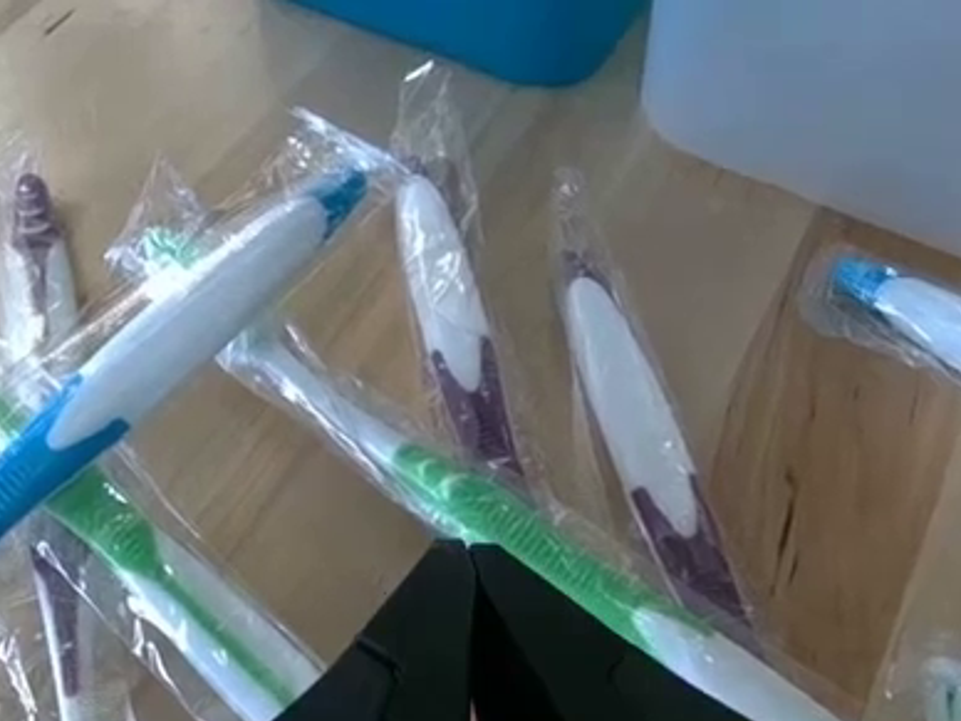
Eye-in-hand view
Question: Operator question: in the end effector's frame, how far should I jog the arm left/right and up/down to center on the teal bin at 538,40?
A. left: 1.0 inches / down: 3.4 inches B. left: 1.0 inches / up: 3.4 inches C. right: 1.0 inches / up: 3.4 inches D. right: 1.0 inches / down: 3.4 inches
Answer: C

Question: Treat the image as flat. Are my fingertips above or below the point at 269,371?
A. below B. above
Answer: A

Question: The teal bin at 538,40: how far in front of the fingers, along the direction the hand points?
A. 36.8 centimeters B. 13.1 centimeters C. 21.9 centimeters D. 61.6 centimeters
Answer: B

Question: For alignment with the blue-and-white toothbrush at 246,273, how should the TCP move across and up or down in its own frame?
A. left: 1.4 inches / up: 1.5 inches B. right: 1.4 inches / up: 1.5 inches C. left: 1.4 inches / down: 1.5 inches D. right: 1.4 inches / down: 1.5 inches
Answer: A

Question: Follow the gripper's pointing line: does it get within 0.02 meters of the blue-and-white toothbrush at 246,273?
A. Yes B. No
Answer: B

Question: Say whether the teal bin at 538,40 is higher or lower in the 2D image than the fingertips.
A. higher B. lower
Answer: A

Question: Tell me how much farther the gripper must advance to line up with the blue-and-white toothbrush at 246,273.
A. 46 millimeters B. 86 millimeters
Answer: A

